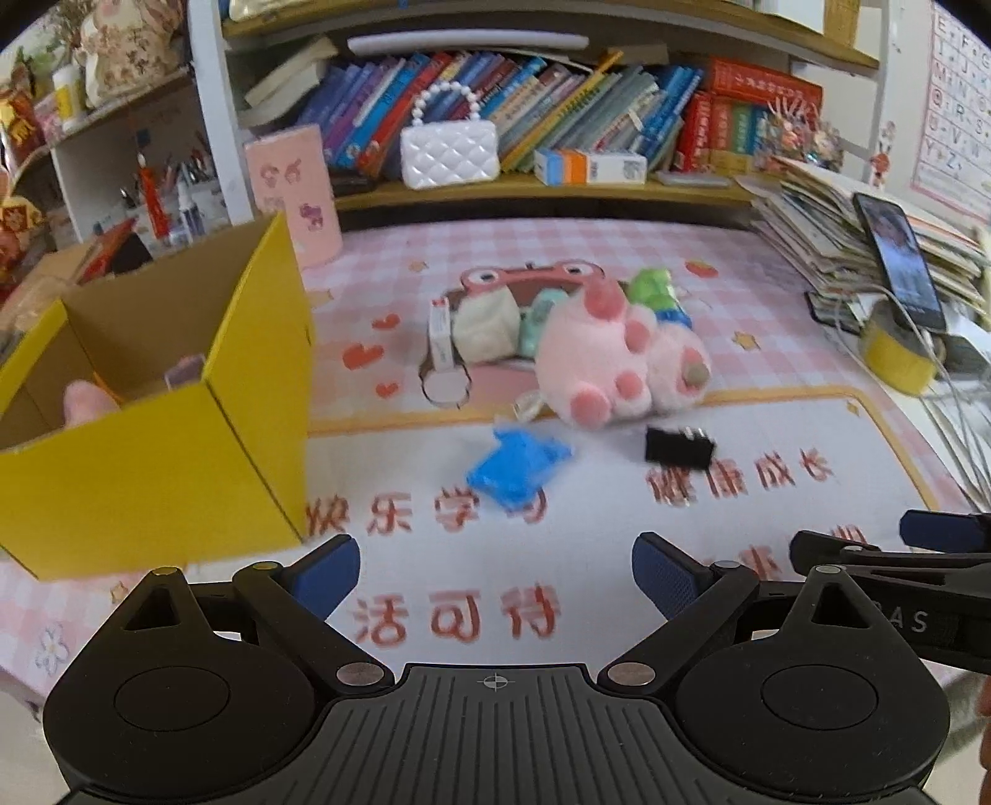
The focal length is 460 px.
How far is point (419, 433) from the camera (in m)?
0.290
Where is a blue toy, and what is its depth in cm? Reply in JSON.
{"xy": [518, 470], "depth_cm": 24.0}
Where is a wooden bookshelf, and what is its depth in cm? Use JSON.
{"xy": [514, 186], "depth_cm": 53.9}
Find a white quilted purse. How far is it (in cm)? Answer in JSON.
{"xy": [459, 152], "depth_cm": 50.9}
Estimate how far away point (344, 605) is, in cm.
20.8
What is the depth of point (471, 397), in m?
0.311
